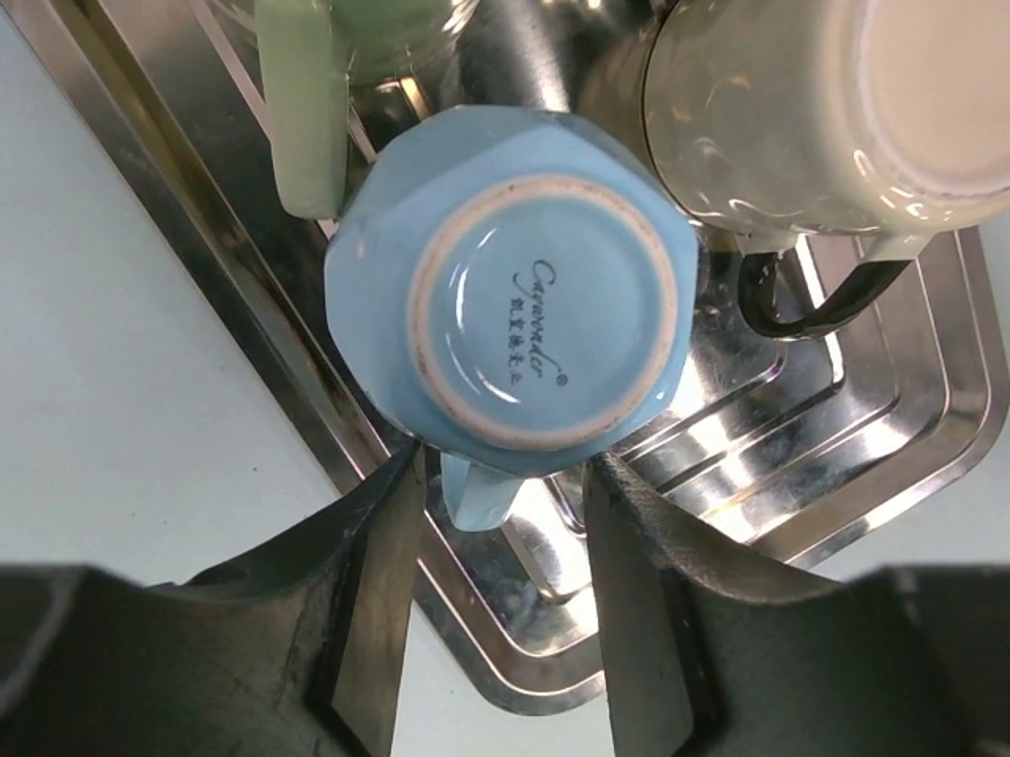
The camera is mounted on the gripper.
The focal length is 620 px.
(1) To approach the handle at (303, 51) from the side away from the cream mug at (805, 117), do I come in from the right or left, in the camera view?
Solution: left
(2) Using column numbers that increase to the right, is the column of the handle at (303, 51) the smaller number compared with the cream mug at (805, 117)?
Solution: yes
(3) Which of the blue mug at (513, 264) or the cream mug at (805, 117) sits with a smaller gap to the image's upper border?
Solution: the cream mug
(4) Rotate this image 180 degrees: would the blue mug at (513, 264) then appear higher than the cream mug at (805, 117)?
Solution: yes
